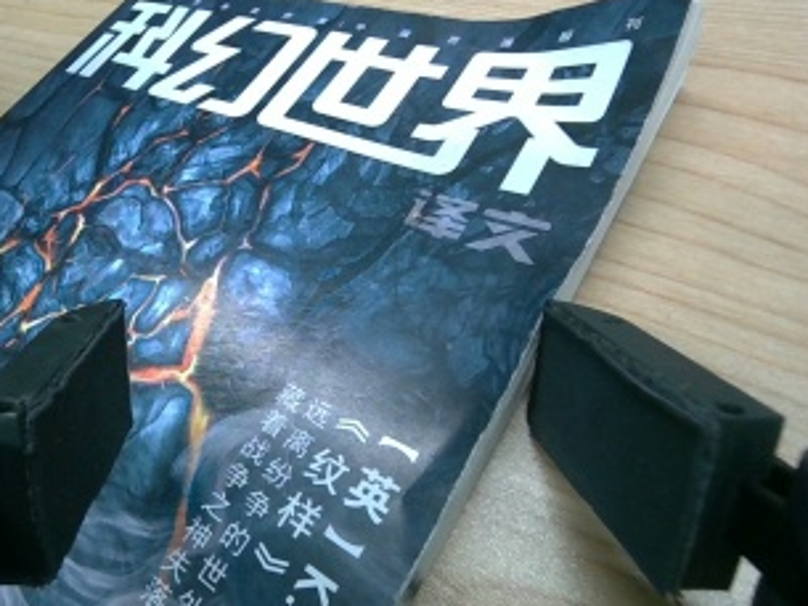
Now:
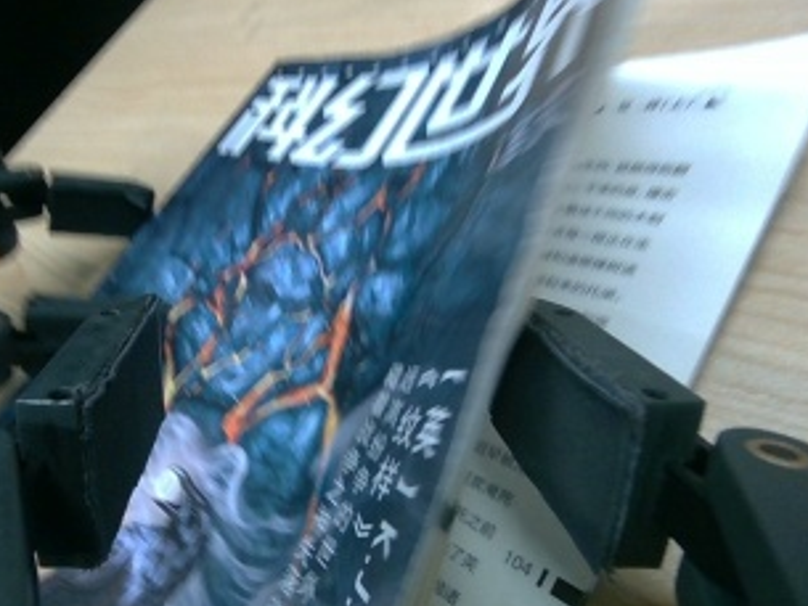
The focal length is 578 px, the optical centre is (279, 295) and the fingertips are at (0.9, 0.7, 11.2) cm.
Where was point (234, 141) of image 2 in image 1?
[85, 60]
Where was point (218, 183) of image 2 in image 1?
[62, 109]
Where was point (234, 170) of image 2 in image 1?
[82, 95]
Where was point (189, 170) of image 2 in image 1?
[28, 88]
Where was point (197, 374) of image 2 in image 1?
[14, 325]
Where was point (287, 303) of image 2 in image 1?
[134, 257]
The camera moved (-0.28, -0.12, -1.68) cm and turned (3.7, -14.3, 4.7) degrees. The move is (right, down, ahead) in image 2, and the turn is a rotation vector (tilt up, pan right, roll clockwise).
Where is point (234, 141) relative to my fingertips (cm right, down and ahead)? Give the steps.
In image 1: (85, 60)
Lens distortion: small, but there's too little parallax to triangulate reliably
Depth by eye ≈ 23.0 cm
Right of the camera = (x - centre x) × depth / focal length = (234 - 279) × 23.0 / 578 = -1.8 cm
Down from the camera = (y - centre y) × depth / focal length = (141 - 295) × 23.0 / 578 = -6.1 cm
Offset = (right, down, depth) - fingertips = (-1.8, -6.1, 23.0) - (0.9, 0.7, 11.2) = (-2.7, -6.8, 11.8) cm
Would closing now pinch that exact spot? no
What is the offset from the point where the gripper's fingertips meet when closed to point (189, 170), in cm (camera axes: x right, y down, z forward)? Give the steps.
In image 1: (28, 88)
Lens distortion: small, but there's too little parallax to triangulate reliably
Depth by eye ≈ 23.7 cm
Right of the camera = (x - centre x) × depth / focal length = (189 - 279) × 23.7 / 578 = -3.7 cm
Down from the camera = (y - centre y) × depth / focal length = (170 - 295) × 23.7 / 578 = -5.1 cm
Offset = (right, down, depth) - fingertips = (-3.7, -5.1, 23.7) - (0.9, 0.7, 11.2) = (-4.6, -5.8, 12.5) cm
Would closing now pinch that exact spot? no
